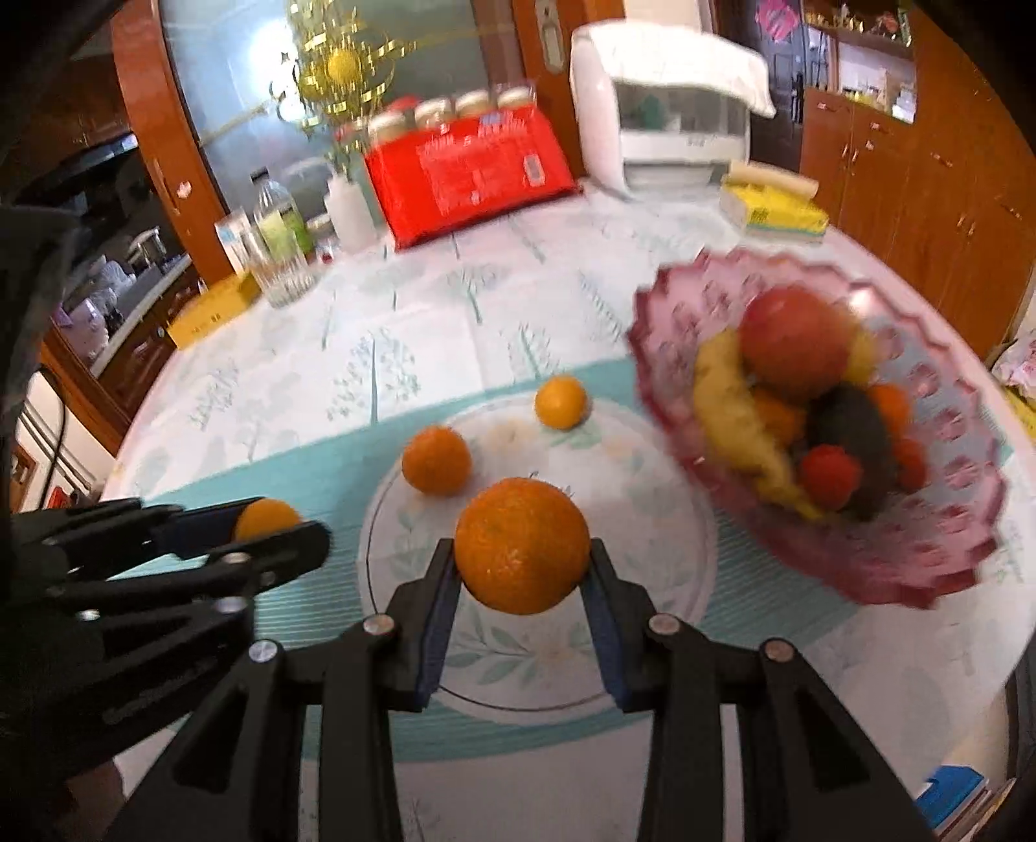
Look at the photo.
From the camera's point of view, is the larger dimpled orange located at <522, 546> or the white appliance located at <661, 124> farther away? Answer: The white appliance.
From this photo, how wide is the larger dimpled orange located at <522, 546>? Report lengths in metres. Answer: 0.04 metres.
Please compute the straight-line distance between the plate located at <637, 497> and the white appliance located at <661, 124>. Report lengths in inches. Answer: 21 inches.
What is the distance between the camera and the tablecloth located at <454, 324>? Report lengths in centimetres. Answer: 34 centimetres.
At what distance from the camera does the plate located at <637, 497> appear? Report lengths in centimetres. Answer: 21 centimetres.
